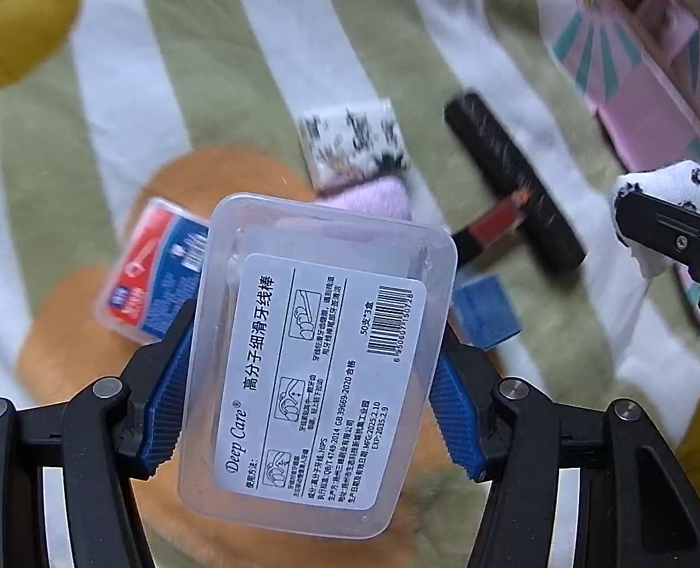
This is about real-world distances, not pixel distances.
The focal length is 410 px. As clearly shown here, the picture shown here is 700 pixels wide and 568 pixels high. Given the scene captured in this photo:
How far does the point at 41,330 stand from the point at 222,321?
185 millimetres

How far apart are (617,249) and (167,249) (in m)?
0.324

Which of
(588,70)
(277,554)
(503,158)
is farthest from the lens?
(588,70)

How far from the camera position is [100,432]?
63 millimetres

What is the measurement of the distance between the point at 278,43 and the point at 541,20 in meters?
0.267

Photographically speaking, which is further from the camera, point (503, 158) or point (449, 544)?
point (503, 158)

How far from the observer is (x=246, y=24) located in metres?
0.246

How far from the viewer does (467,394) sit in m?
0.085

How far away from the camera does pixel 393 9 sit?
273mm

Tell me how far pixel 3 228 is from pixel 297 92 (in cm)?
22.1

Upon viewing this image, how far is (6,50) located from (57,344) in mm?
233

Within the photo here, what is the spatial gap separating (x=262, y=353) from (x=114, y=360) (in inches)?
6.54

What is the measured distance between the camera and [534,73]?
0.308m

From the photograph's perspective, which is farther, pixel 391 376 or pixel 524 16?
pixel 524 16

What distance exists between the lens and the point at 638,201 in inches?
5.22

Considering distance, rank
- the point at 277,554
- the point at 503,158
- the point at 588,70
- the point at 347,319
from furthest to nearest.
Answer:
the point at 588,70, the point at 503,158, the point at 277,554, the point at 347,319

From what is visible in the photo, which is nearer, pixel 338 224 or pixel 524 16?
pixel 338 224

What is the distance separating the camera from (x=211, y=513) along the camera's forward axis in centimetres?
8.9

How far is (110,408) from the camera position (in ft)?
0.231

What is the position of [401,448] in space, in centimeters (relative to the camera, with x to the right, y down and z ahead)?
(1.3, 4.0, 9.2)

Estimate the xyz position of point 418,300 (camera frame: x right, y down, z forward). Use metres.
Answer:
(0.015, 0.004, 0.089)

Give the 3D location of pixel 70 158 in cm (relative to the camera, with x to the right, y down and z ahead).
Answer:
(-17.9, -7.3, 21.0)

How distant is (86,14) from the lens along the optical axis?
213 mm
